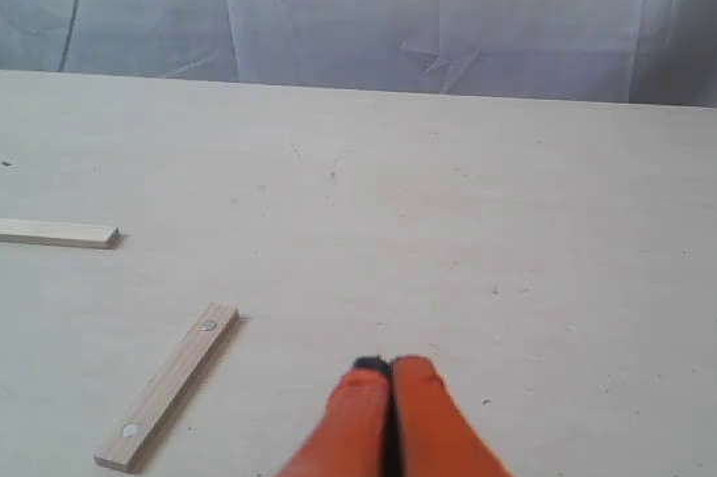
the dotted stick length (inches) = 4.4
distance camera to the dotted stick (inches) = 13.5
